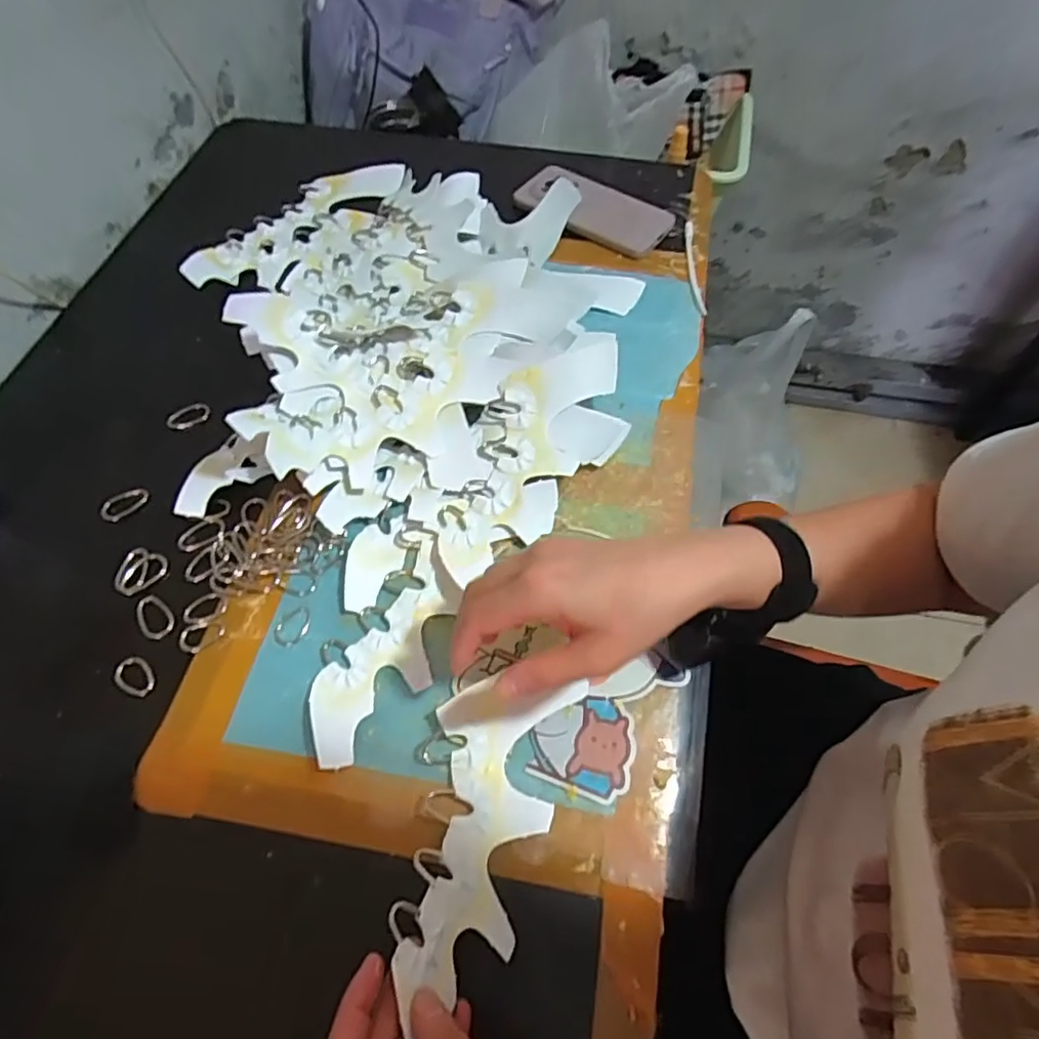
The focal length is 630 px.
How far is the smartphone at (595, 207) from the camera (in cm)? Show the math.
Opposite edges: (524, 184), (662, 240)
True size across the line of sight ≈ 15.8 cm
Size in the image = √((662 − 524)² + (240 − 184)²) = 149 px
Distance from the camera = focal length × true size / size in the image = 630 × 15.8 / 149 = 66.8 cm
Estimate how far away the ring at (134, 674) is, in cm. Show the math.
Opposite edges: (136, 656), (136, 698)
True size across the line of sight ≈ 2.8 cm
Size in the image = 698 − 656 = 42 px
Distance from the camera = focal length × true size / size in the image = 630 × 2.8 / 42 = 42.0 cm
